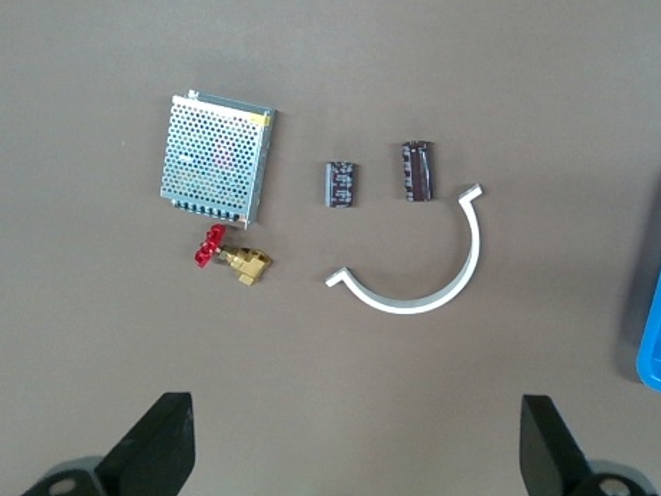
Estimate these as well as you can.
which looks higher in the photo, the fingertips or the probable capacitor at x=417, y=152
The probable capacitor at x=417, y=152 is higher in the photo.
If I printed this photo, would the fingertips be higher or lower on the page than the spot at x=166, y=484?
In the photo, the fingertips appear higher than the spot at x=166, y=484.
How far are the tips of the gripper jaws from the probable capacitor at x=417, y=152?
Measured from the fingertips, the probable capacitor at x=417, y=152 is 0.439 m away.
